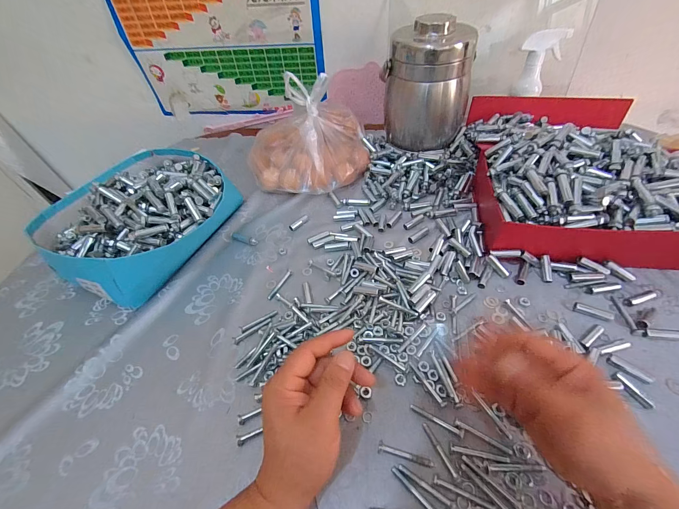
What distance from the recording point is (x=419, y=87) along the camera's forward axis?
1.812ft

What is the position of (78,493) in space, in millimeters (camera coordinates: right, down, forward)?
(-263, 241, 299)

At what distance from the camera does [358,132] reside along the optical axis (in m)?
0.630

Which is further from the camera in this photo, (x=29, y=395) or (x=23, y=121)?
(x=23, y=121)

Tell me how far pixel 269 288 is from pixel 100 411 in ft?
0.811

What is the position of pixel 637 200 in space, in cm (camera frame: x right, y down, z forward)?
(39.1, -7.1, 39.0)

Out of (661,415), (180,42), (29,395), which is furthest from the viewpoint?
(180,42)

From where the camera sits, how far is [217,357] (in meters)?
0.389

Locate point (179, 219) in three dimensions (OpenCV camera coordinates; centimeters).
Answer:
(-24.1, -5.3, 44.9)

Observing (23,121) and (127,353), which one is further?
(23,121)

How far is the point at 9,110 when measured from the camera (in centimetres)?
89.7

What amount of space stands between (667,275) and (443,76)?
17.90 inches

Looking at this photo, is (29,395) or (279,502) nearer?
(279,502)

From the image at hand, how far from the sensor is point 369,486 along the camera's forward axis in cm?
28.6

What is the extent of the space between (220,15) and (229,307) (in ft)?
2.087

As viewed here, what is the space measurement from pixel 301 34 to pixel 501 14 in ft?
1.374

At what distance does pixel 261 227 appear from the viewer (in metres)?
0.548

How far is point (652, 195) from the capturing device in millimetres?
381

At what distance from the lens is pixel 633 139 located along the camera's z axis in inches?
18.01

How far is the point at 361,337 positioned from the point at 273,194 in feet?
1.180

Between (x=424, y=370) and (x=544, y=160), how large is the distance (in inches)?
13.42

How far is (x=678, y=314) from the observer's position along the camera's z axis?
37.3 centimetres

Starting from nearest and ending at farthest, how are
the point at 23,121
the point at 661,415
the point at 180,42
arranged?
the point at 661,415 → the point at 180,42 → the point at 23,121
